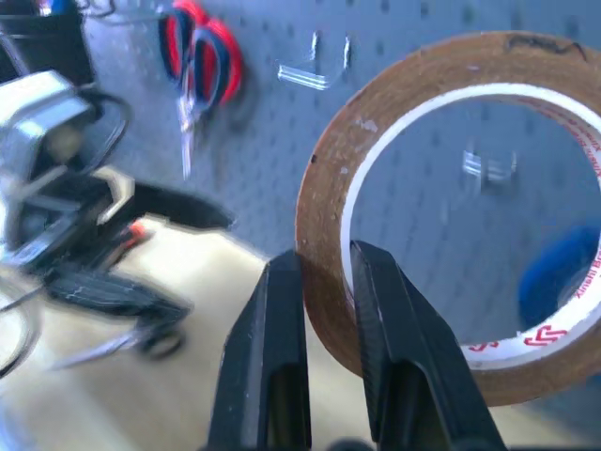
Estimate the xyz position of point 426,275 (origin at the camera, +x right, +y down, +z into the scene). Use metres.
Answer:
(0.108, 0.043, 0.306)

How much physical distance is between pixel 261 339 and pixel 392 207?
0.796 feet

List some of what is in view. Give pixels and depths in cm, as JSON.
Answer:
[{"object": "tape", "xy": [324, 216], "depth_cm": 9.8}]

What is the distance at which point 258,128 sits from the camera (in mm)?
354

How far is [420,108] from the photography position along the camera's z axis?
0.097 metres

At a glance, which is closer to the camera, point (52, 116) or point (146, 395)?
point (52, 116)

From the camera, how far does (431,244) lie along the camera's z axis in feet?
0.947

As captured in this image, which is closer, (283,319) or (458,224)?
(283,319)

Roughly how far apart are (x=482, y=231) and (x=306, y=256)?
201 mm

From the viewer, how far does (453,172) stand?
246 mm

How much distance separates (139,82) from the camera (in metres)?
0.439

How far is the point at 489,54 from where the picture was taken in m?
0.092

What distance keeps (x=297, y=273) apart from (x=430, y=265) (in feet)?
0.790

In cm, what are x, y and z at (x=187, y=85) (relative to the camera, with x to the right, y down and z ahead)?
(-11.1, -14.1, 37.5)

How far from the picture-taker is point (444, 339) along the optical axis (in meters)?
0.066

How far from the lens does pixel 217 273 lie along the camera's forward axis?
0.441 meters

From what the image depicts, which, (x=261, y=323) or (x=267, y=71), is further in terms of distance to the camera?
(x=267, y=71)
